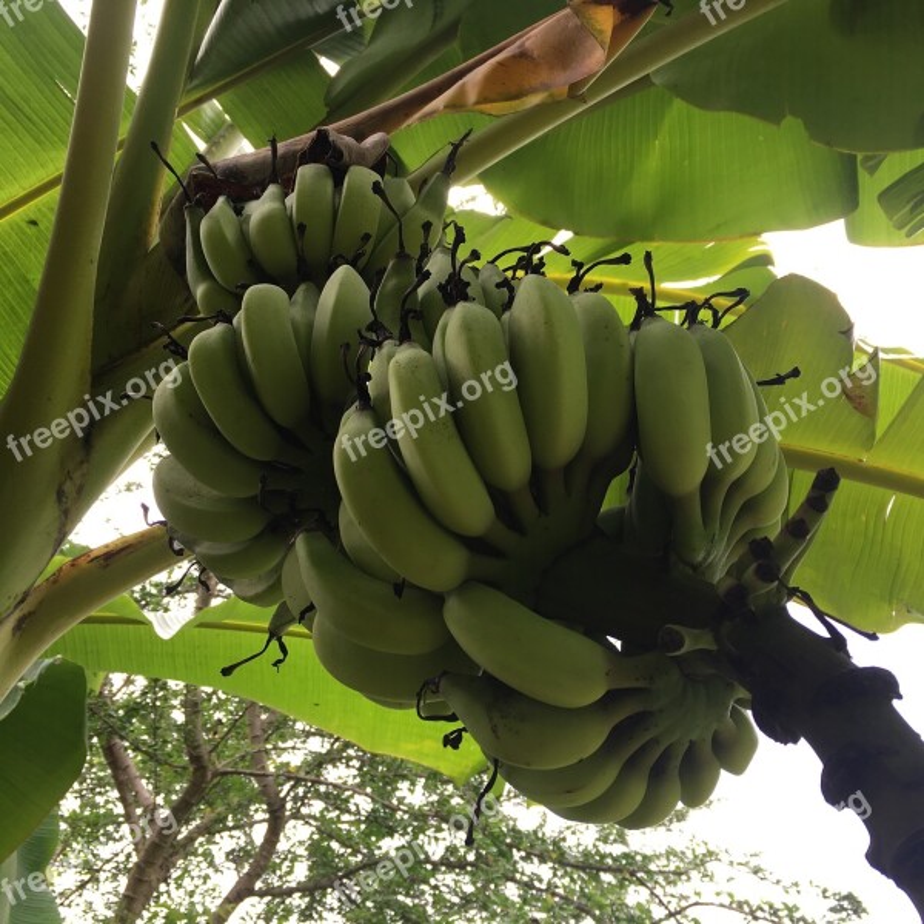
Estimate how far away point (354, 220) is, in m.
0.916
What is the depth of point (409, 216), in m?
0.956
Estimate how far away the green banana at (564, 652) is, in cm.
61.0
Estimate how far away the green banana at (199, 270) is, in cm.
94.5
